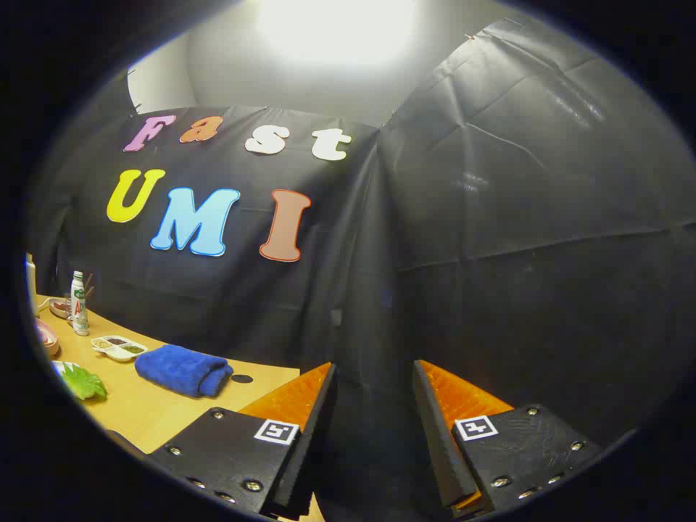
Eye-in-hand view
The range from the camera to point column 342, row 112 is 0.682 m.
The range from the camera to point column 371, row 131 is 0.687 m.
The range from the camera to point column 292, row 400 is 0.080 m.
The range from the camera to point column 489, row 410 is 0.058 m.
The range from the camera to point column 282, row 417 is 0.065 m.
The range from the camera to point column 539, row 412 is 0.041 m.
